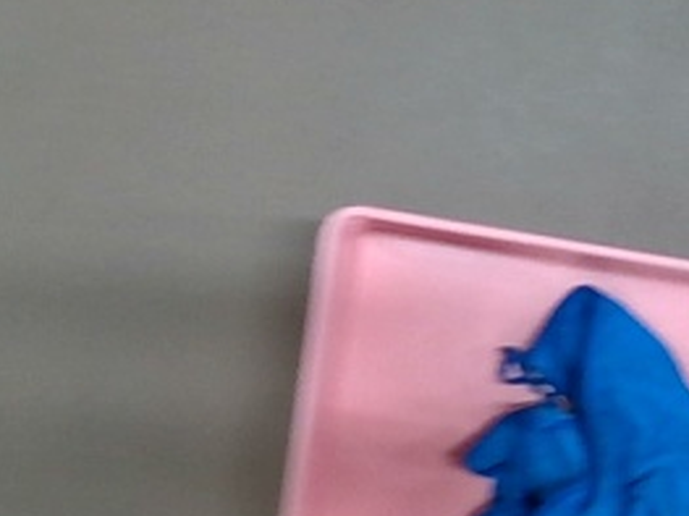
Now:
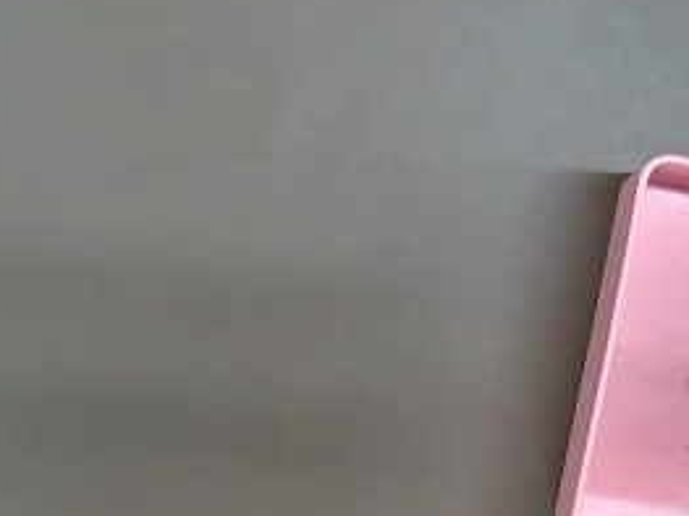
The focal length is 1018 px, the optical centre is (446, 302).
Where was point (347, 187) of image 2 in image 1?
[52, 244]
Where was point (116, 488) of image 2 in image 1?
out of view
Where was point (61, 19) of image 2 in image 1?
out of view
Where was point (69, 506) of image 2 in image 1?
out of view
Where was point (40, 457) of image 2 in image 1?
out of view
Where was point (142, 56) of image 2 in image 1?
out of view
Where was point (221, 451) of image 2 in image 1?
out of view
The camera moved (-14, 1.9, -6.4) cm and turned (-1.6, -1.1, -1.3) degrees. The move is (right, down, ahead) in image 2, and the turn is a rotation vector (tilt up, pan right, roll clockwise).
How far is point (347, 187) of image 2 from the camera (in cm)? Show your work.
In image 1: (52, 244)
Lens distortion: small
With the camera's turn undone = (52, 244) rotated by (1.6, 1.1, 1.3) degrees = (75, 207)
Shift in x = 75 - 347 = -272 px
Pixels from centre = 75 - 446 = -371 px
Depth = (focal length * move right - pixels from centre * move ahead) / shift = (1018 * (-14) - (-371) * (-6.4)) / (-272) = (-14252 - 2374.4) / (-272) = -16626.4 / (-272) = 61.1 cm
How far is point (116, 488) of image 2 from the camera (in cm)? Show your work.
In image 1: out of view, so can't triangulate
Depth by eye ~ 63.4 cm
